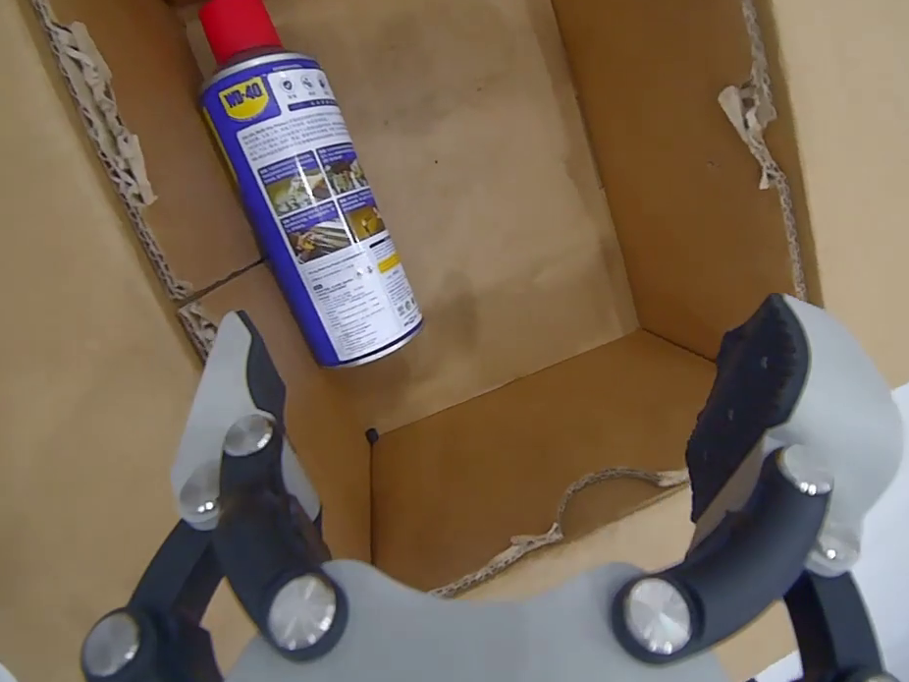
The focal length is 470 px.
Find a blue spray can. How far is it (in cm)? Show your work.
Position in the image: (308, 184)
Edges: (242, 202), (356, 154)
Apparent size = sqrt((356 - 242)**2 + (202 - 154)**2) = 124 px
Real size ~ 6.1 cm
Distance = focal length * real size / apparent size = 470 * 6.1 / 124 = 23.1 cm
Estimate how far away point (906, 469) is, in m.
1.452
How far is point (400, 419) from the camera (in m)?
0.328
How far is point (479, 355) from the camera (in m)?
0.333
